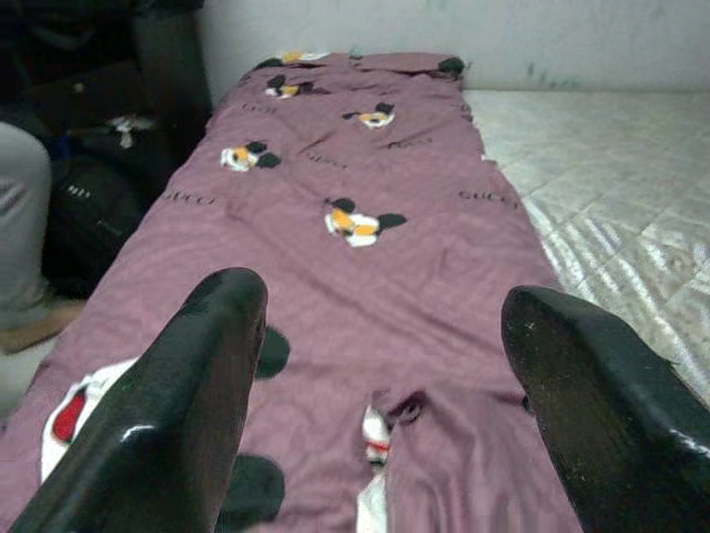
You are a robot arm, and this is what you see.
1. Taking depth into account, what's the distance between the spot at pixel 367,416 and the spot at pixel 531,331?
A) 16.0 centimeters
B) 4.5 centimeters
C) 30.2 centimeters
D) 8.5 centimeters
C) 30.2 centimeters
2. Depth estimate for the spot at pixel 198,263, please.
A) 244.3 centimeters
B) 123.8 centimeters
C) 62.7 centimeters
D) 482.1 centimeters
C) 62.7 centimeters
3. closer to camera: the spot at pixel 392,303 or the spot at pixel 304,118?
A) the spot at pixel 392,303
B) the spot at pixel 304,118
A) the spot at pixel 392,303
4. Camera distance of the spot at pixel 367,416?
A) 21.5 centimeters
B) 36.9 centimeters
B) 36.9 centimeters
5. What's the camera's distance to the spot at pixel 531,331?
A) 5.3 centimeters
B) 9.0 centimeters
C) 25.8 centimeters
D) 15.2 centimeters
B) 9.0 centimeters
